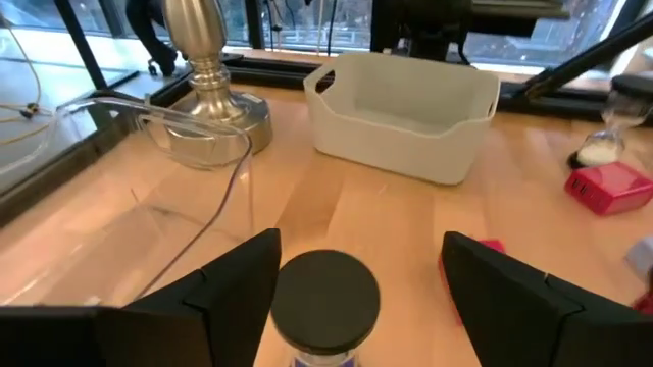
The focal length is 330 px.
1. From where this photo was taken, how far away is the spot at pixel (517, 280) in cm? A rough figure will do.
7 cm
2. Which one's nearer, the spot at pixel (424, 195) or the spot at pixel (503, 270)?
the spot at pixel (503, 270)
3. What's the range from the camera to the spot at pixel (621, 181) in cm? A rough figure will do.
31 cm
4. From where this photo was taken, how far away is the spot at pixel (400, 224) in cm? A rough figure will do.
30 cm
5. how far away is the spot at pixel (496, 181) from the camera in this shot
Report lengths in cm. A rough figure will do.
36 cm
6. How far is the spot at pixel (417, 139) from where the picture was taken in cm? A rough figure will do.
32 cm
